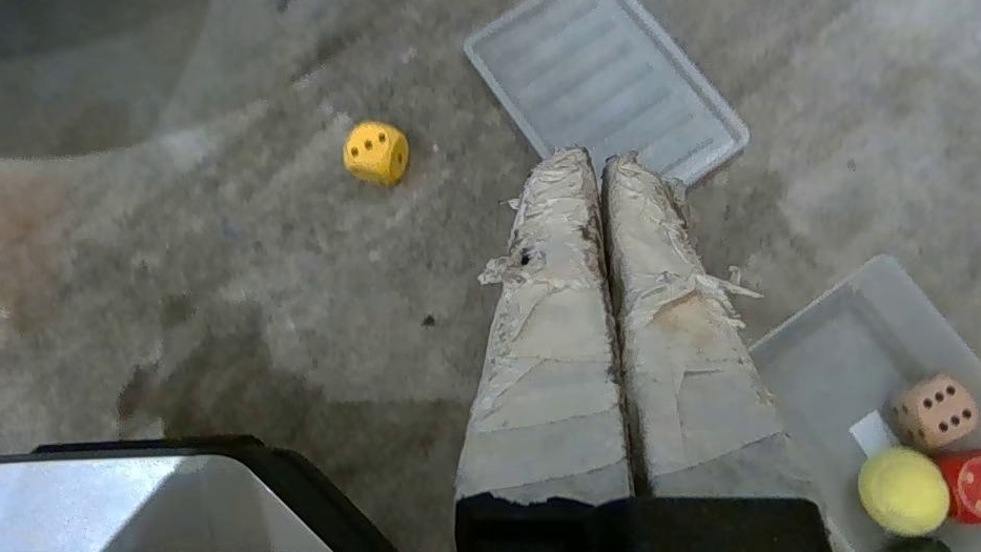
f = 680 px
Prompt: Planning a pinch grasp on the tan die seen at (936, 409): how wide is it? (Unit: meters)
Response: 0.062 meters.

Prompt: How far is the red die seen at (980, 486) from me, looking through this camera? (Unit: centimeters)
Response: 51.7 centimeters.

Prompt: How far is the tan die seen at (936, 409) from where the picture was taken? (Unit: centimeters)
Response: 53.7 centimeters.

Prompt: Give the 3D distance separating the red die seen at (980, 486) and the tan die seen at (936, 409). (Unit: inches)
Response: 2.5 inches.

